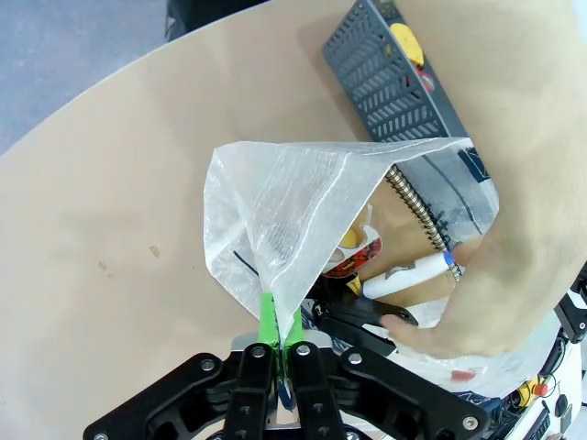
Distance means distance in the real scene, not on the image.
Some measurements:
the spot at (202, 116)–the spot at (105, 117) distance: 4 inches
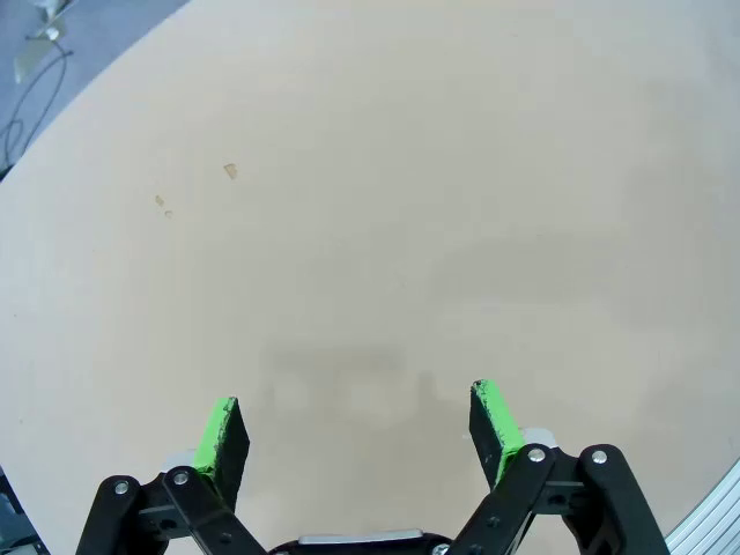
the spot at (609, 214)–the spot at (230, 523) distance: 11 inches
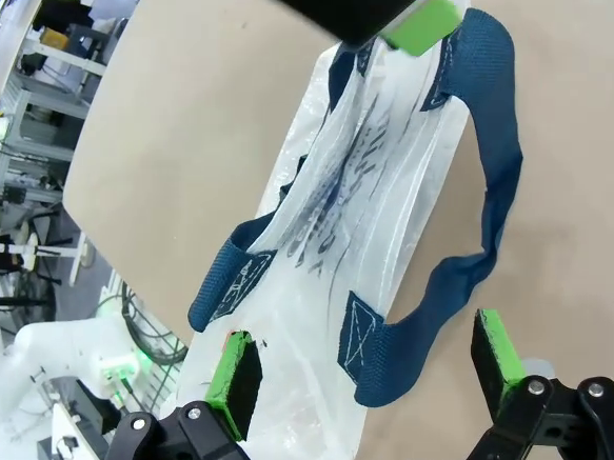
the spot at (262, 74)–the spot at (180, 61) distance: 7 inches
